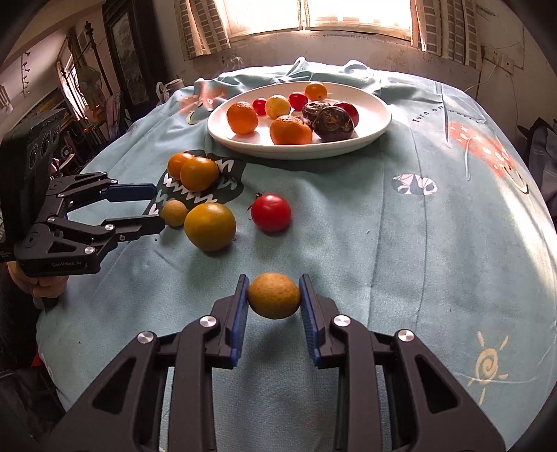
Input: Find the distance between pixel (246, 46) and the camera.
a. 29.0 cm
b. 16.4 cm
c. 51.3 cm
d. 90.8 cm
Output: d
Input: Does pixel (129, 89) appear closer to the camera than pixel (269, 379) in this picture?
a. Yes
b. No
Output: b
Input: Is pixel (400, 138) less than 30 cm away from where the picture was taken?
a. Yes
b. No
Output: a
